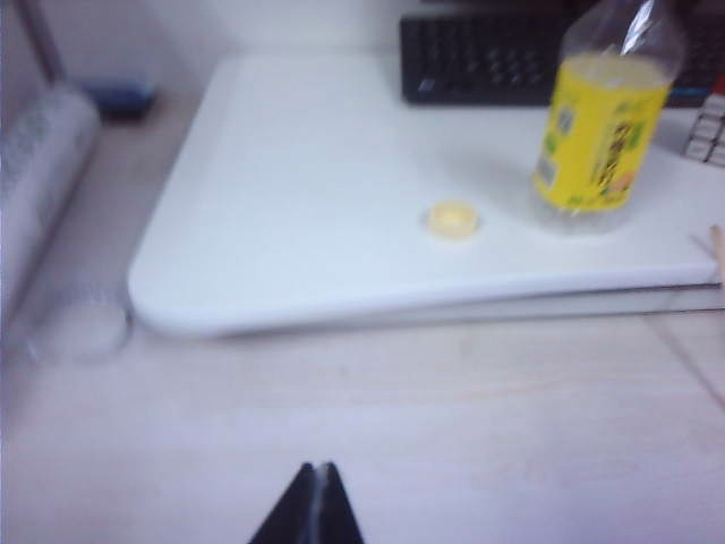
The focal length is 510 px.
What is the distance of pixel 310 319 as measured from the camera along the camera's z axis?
30.9 centimetres

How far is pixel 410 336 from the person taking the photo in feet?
1.178

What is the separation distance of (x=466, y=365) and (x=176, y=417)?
183 millimetres

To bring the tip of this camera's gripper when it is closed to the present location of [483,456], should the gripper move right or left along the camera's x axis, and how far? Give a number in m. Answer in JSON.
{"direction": "right", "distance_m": 0.072}

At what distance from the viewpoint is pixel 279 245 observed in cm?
34.3

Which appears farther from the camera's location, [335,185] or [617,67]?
[335,185]

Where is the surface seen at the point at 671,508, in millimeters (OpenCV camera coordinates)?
(157, 124, 271)

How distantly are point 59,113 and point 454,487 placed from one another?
1.544 feet

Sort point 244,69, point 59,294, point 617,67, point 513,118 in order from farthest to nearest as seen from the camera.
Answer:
point 244,69, point 513,118, point 59,294, point 617,67

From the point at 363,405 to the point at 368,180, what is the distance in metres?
0.183

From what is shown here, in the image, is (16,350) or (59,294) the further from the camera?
(59,294)

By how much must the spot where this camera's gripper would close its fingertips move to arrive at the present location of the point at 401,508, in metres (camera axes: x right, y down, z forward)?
(0.024, 0.084, 0.173)

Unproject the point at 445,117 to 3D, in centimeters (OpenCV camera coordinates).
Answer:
(7.2, -15.2, 50.3)

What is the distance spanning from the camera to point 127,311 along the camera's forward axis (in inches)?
14.47

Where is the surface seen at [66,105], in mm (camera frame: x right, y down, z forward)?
(-292, -160, 493)

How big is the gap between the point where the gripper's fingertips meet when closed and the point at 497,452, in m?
0.223

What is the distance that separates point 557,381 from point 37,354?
337mm

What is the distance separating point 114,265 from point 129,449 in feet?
0.562

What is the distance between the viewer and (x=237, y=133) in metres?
0.467

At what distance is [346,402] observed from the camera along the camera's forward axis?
12.39 inches

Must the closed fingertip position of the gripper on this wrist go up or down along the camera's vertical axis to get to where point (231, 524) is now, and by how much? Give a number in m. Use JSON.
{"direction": "down", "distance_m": 0.087}

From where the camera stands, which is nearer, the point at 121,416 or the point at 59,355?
the point at 121,416

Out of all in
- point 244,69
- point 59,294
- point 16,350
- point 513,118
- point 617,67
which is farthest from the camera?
point 244,69

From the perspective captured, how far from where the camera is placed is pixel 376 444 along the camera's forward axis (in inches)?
11.58

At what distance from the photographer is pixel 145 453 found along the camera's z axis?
0.285m

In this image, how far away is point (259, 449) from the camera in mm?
290

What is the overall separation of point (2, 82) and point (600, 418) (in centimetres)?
64.0
